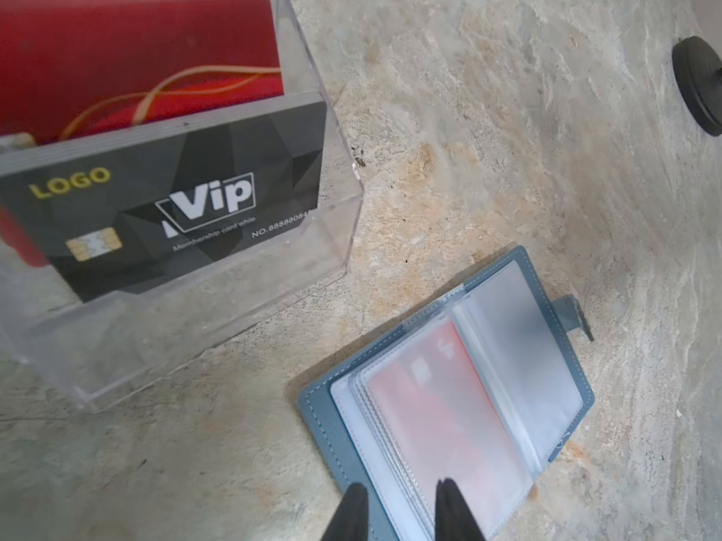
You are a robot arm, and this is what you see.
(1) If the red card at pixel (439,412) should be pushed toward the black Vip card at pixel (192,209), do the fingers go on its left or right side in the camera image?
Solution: right
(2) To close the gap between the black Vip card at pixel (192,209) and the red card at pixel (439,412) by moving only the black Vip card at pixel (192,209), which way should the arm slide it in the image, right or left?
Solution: right
